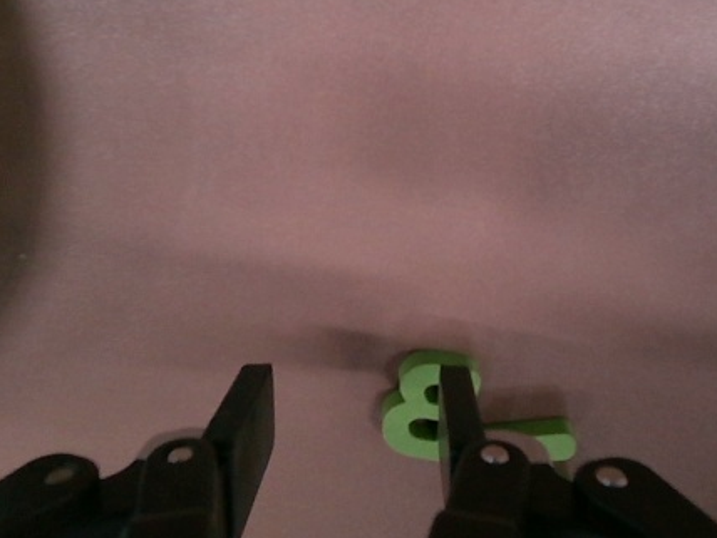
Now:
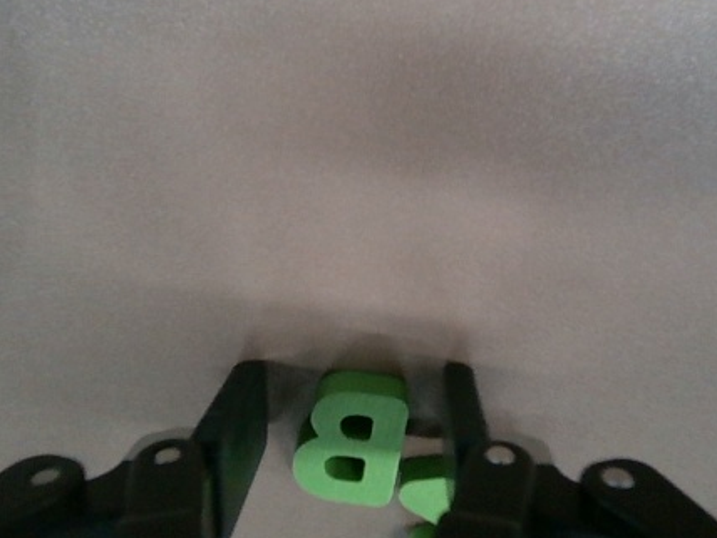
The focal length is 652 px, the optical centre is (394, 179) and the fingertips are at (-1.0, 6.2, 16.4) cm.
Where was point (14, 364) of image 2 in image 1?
[155, 338]
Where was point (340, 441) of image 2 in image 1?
[423, 406]
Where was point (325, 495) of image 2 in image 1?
[409, 452]
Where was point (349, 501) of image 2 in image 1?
[427, 458]
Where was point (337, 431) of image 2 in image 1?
[421, 398]
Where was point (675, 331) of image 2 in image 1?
[671, 320]
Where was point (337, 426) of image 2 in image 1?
[422, 394]
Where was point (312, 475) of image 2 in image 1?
[398, 435]
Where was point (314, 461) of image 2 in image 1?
[400, 423]
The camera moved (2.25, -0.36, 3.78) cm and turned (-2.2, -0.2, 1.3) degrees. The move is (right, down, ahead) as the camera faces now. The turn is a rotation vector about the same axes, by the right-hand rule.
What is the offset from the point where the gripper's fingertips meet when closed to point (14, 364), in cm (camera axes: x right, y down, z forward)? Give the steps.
Match in image 1: (155, 338)
Lens distortion: small
Corrected for the turn = (155, 338) rotated by (2.2, 0.2, -1.3) degrees = (163, 317)
Disparity in x = 163 − 14 = 149 px
Pixels from centre = 163 − 394 = -231 px
Depth = (focal length × move right − pixels from centre × move ahead) ÷ disparity = (652 × 2.25 − (-231) × 3.78) ÷ 149 = (1467 − (-873.18)) ÷ 149 = 2340.18 ÷ 149 = 15.7 cm
Right of the camera ≈ -9.3 cm
Down from the camera ≈ 4.5 cm
From the fingertips = (right, down, depth) − fingertips = (-9.3, 4.5, 15.7) − (-1.0, 6.2, 16.4) = (-8.3, -1.7, -0.7) cm
Is that point where the fingertips would close? no
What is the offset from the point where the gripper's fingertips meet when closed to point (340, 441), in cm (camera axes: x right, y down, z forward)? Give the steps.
Match in image 1: (423, 406)
Lens distortion: small
Corrected for the turn = (423, 406) rotated by (2.2, 0.2, -1.3) degrees = (430, 378)
Disparity in x = 430 − 340 = 90 px
Pixels from centre = 430 − 394 = 36 px
Depth = (focal length × move right − pixels from centre × move ahead) ÷ disparity = (652 × 2.25 − 36 × 3.78) ÷ 90 = (1467 − 136.08) ÷ 90 = 1330.92 ÷ 90 = 14.8 cm
Right of the camera = (x − centre x) × depth ÷ focal length = (340 − 394) × 14.8 ÷ 652 = -1.2 cm
Down from the camera = (y − centre y) × depth ÷ focal length = (441 − 179) × 14.8 ÷ 652 = 5.9 cm
From the fingertips = (right, down, depth) − fingertips = (-1.2, 5.9, 14.8) − (-1.0, 6.2, 16.4) = (-0.2, -0.3, -1.6) cm
Is that point where the fingertips would close? yes
